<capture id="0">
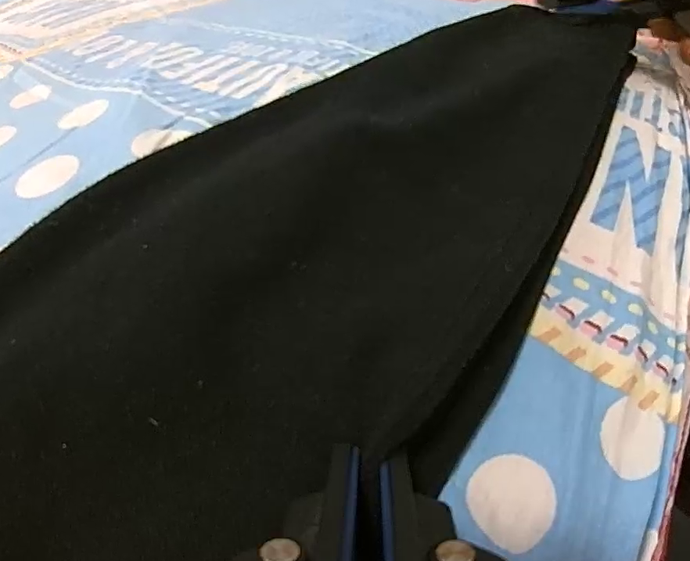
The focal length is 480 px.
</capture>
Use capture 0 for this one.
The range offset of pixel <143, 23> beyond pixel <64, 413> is 23.7 centimeters.
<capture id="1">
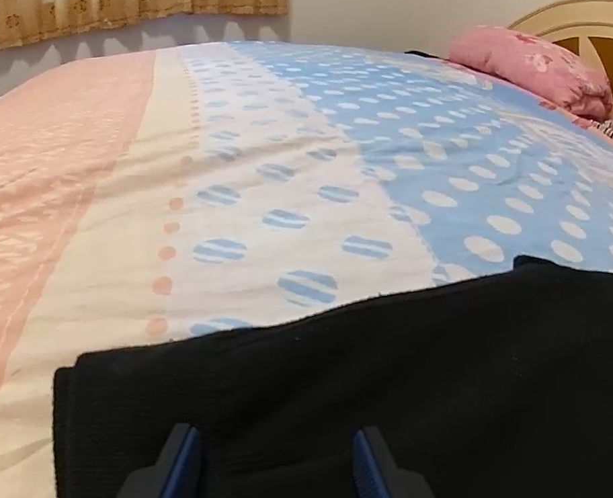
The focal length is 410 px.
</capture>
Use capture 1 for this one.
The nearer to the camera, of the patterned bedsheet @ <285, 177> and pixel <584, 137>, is the patterned bedsheet @ <285, 177>.
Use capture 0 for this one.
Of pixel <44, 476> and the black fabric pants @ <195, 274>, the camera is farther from the black fabric pants @ <195, 274>.
